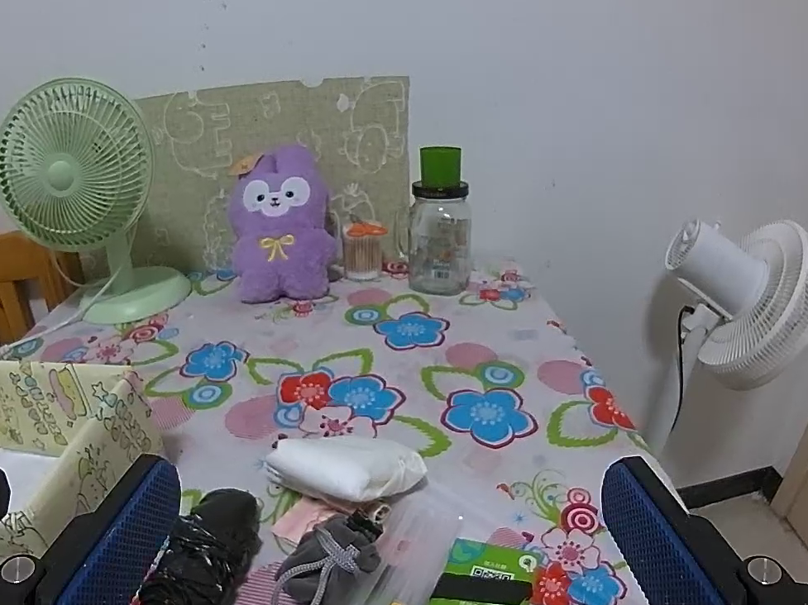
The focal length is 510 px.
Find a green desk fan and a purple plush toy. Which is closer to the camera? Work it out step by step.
Green desk fan: at (74, 153), depth ≈ 48.1 cm
Purple plush toy: at (285, 250), depth ≈ 63.9 cm
Comparison: 48.1 < 63.9
Closer to the camera: green desk fan
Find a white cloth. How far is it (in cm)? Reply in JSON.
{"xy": [359, 470], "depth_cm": 29.1}
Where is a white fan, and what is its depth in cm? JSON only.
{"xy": [763, 291], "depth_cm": 61.7}
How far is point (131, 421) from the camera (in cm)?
30.0
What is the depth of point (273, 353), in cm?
53.2
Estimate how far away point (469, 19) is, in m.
0.65
